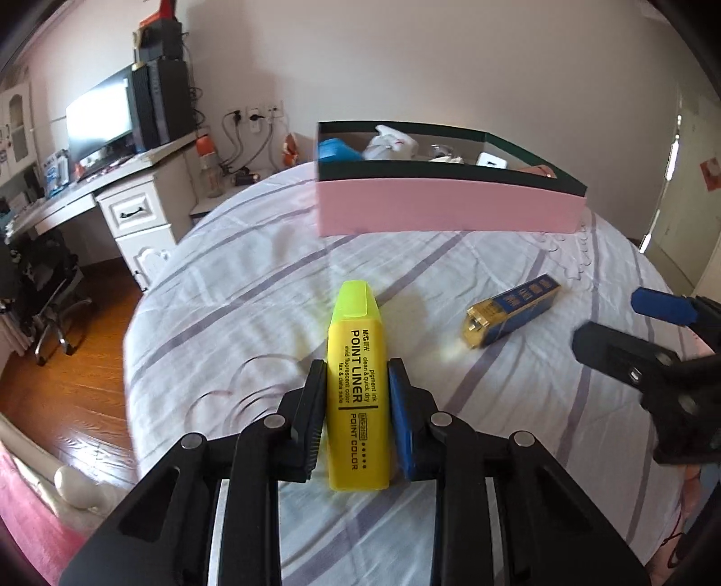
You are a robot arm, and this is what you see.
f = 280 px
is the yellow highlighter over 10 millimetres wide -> yep
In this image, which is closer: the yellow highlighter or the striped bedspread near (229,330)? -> the yellow highlighter
